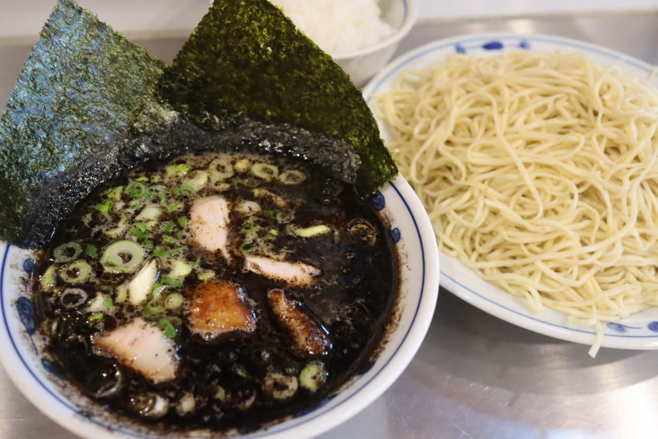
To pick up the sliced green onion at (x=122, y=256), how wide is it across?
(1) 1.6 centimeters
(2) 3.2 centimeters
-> 1
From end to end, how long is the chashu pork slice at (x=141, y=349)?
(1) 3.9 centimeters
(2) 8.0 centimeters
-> 1
